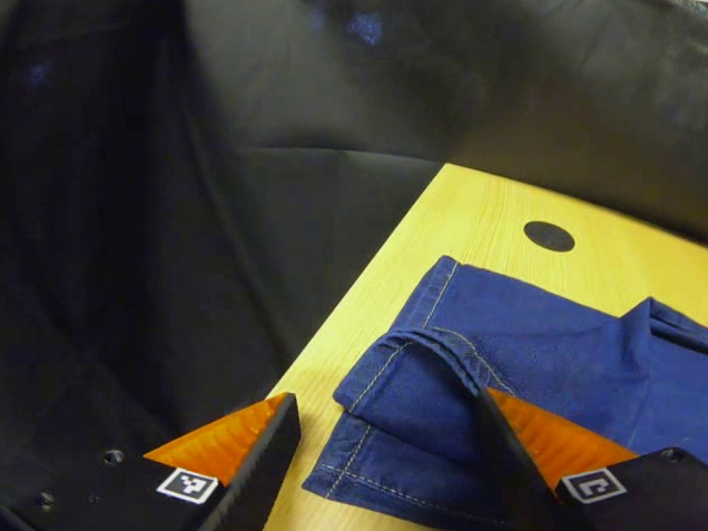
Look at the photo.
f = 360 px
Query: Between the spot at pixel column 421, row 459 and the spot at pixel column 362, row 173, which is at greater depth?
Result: The spot at pixel column 362, row 173
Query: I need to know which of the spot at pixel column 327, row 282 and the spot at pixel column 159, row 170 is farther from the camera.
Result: The spot at pixel column 327, row 282
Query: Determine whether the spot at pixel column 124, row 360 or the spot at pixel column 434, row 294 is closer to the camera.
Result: The spot at pixel column 434, row 294
